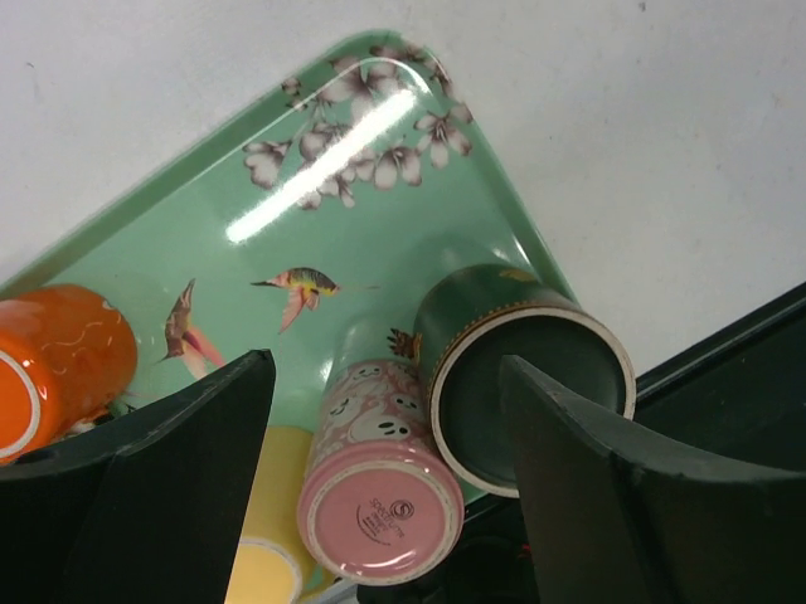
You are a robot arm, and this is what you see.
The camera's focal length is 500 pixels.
Operator: I'm about to grab the pink mug. How wide is it? A rough figure will do. Say it as you would aloud.
Robot: Seventy-three millimetres
Operator: Before I go further, how long is the pink mug? A rough figure will do. Say it as you would aloud.
Robot: One hundred twenty-six millimetres
Operator: Of the pink mug and the green tray, which is a longer way from the camera?
Robot: The green tray
